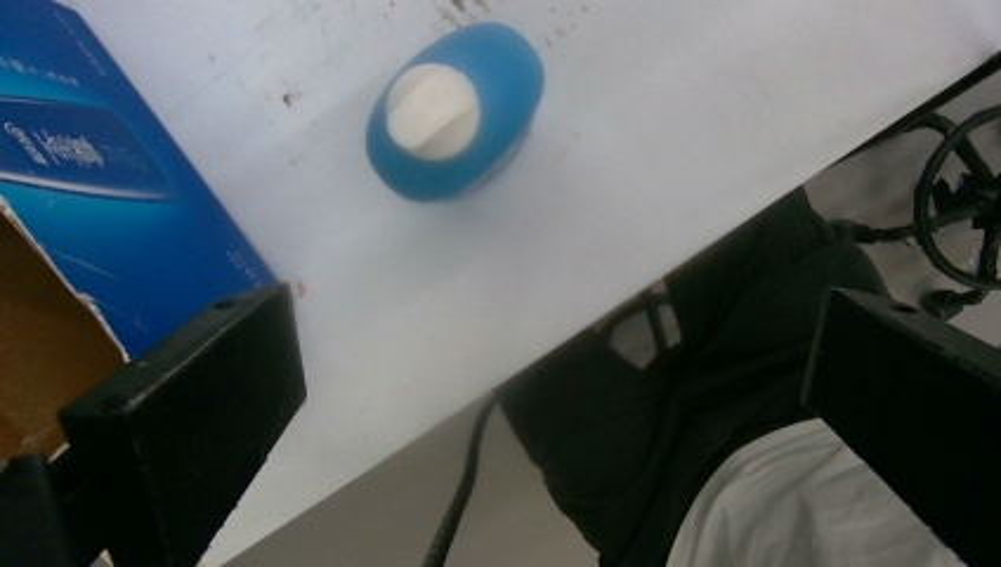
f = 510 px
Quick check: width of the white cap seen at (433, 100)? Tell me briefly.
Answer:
The physical width of the white cap seen at (433, 100) comes out to 33 millimetres.
